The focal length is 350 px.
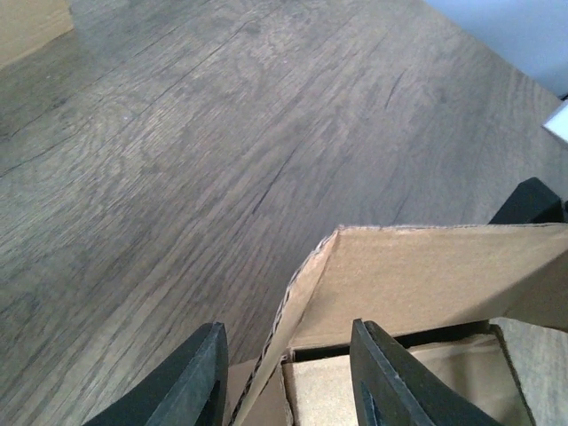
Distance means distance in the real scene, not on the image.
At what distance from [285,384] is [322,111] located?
258mm

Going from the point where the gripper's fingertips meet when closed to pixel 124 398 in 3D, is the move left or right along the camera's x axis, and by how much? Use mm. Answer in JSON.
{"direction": "left", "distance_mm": 27}

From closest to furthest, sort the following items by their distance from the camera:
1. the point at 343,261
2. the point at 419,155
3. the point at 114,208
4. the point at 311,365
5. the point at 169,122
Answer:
the point at 343,261
the point at 311,365
the point at 114,208
the point at 169,122
the point at 419,155

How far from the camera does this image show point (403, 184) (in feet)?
1.046

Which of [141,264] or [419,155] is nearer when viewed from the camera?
[141,264]

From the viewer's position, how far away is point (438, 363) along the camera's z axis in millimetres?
143

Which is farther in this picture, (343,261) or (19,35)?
(19,35)

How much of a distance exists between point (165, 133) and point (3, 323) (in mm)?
154

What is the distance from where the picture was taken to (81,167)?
0.230 m

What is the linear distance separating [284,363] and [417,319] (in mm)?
55

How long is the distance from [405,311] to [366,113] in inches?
10.13

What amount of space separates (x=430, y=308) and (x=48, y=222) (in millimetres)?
217

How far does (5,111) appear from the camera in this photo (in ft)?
0.751

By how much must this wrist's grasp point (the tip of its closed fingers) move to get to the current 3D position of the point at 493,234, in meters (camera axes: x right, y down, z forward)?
(0.061, -0.029, 0.009)

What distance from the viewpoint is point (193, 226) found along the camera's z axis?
23.8 centimetres

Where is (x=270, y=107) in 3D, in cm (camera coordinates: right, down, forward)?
(-1.5, -9.5, 30.5)

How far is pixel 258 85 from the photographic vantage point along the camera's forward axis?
311mm

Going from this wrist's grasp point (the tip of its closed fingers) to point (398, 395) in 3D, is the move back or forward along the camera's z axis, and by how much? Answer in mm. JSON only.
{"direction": "back", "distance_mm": 35}

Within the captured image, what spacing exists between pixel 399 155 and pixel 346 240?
0.270 m

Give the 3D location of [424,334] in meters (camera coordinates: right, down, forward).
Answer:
(0.059, 0.051, 0.149)

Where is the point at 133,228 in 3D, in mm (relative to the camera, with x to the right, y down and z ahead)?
(-100, 8, 225)

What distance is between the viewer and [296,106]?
0.316 metres

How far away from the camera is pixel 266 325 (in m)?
0.227

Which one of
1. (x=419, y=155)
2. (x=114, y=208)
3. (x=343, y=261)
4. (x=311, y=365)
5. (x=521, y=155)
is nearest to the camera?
(x=343, y=261)

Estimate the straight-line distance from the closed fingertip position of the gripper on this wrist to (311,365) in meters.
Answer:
0.035

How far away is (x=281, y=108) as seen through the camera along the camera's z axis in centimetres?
30.9

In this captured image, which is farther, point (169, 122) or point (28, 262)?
point (169, 122)
